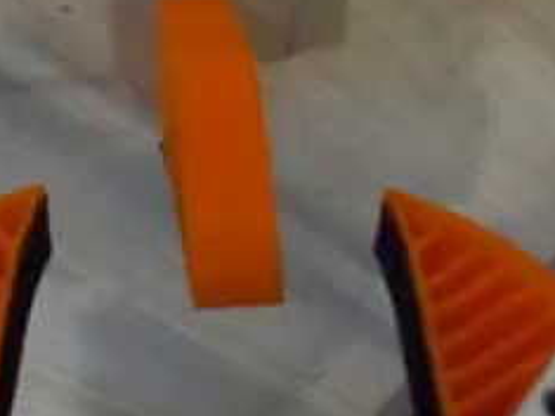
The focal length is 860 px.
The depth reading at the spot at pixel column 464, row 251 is 17.8 cm.
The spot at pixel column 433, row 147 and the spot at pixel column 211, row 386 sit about 12.3 cm from each other.
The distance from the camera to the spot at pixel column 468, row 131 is 28.4 cm.
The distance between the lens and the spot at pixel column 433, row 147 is 28.5 cm.
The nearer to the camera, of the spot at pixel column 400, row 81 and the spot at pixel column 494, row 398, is the spot at pixel column 494, row 398.
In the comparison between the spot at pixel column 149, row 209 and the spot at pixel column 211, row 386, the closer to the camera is the spot at pixel column 149, row 209.
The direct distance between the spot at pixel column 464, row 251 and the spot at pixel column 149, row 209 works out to 12.6 cm.
